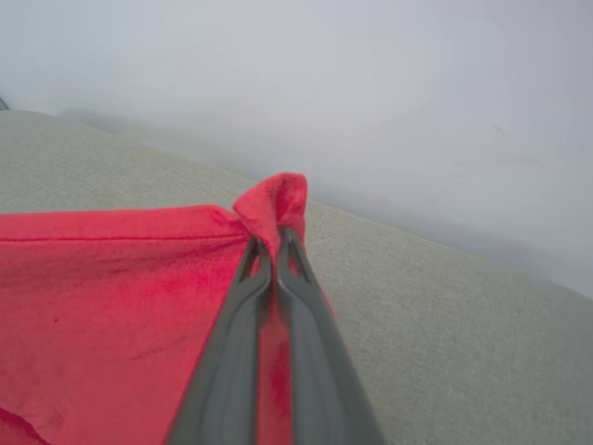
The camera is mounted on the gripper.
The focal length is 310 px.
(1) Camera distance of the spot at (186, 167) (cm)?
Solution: ~45.2 cm
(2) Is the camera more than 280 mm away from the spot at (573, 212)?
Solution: Yes
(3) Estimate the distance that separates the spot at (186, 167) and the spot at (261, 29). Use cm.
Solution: ~21.9 cm
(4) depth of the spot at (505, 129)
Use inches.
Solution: ~15.1 in
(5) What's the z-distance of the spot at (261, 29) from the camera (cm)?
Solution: ~39.3 cm
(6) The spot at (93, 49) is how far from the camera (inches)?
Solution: ~20.5 in
